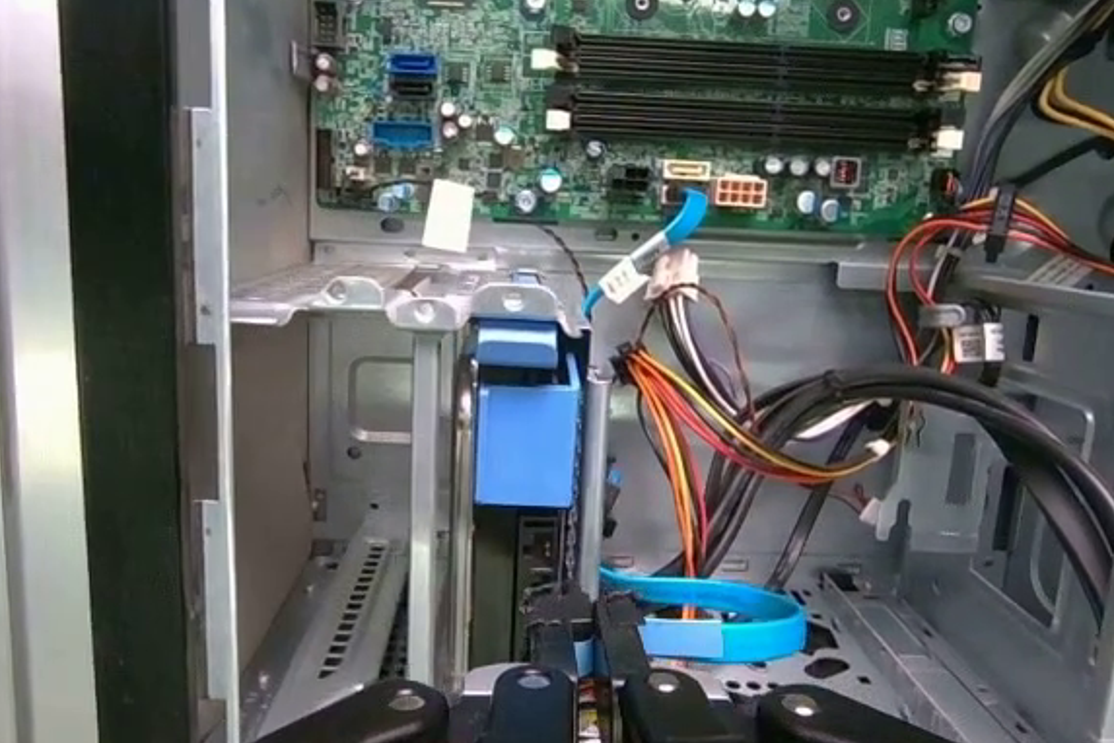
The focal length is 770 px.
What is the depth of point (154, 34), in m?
0.137
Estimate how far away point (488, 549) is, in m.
0.175
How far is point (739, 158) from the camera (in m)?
0.295
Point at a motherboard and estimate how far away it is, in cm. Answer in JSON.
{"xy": [590, 39], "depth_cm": 28.2}
